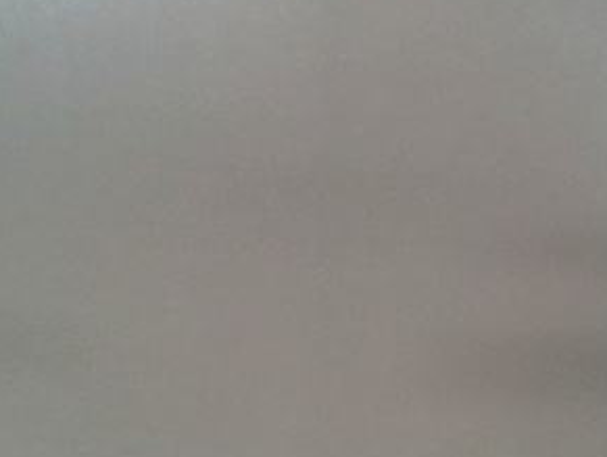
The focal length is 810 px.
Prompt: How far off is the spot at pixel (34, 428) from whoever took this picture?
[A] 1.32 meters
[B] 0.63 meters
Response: B

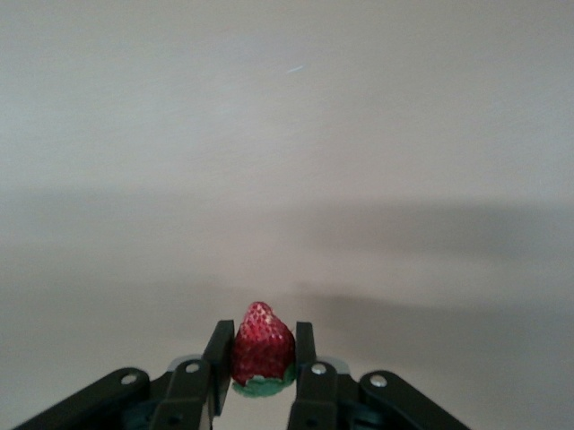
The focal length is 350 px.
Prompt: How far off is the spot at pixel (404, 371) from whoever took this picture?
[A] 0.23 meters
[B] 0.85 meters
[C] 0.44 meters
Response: A

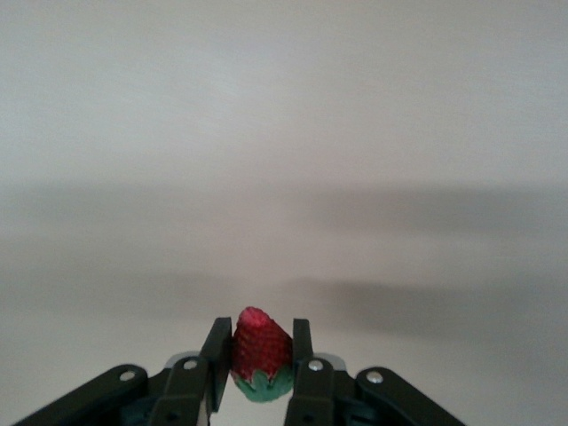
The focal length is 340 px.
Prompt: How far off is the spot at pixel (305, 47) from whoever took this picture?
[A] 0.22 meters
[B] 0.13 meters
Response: A

